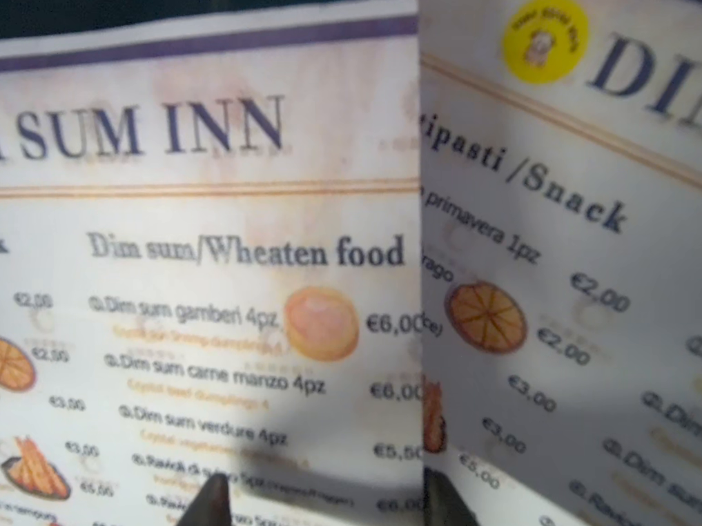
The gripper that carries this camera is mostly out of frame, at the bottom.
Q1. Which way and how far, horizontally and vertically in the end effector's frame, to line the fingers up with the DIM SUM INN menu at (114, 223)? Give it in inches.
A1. Left: 1.4 inches; up: 2.2 inches

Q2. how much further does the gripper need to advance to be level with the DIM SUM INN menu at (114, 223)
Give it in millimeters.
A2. About 8 millimeters

